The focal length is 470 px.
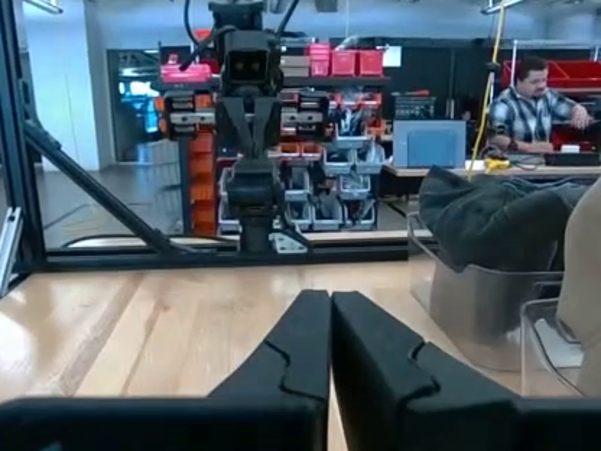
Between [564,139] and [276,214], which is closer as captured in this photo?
[276,214]

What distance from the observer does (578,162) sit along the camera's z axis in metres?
2.587

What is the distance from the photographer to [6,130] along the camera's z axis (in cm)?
67.4

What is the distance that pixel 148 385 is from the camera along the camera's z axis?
448mm

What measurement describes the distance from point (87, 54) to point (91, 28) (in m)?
0.281

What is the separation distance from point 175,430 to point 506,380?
492mm

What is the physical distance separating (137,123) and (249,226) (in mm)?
4780

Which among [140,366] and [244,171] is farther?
[244,171]

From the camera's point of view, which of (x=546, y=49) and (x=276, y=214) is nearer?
(x=276, y=214)

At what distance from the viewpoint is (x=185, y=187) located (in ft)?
9.048

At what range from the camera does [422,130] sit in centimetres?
242.6

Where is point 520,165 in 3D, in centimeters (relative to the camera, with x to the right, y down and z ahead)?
(119.7, -32.7, 258.2)

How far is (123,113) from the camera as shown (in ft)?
16.577

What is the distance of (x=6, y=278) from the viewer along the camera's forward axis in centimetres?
66.4

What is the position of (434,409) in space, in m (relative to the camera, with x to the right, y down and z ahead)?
(0.016, 0.022, 0.055)

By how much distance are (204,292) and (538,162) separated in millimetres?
2482

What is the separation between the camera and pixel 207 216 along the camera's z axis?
281.0cm

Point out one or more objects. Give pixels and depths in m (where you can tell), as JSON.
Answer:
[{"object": "clear bin", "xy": [470, 302]}, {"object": "wooden desk", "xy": [137, 341], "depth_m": 0.527}, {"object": "person", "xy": [529, 106], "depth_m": 2.898}, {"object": "black caps", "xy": [509, 218], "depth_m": 0.469}]
